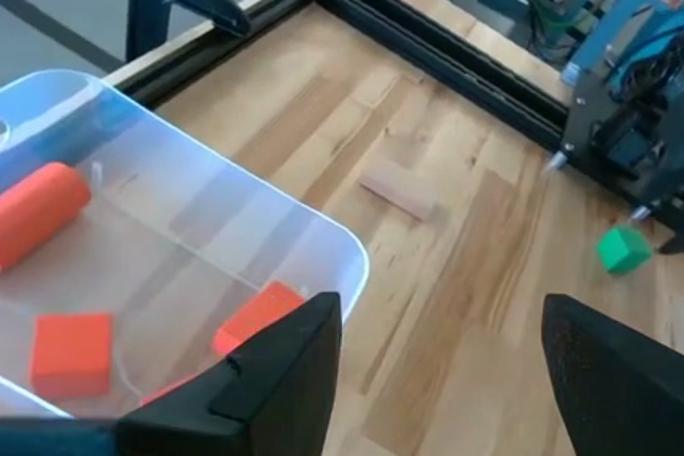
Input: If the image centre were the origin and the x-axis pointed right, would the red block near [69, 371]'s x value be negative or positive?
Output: Negative
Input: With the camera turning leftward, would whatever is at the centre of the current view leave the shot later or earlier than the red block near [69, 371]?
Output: Earlier
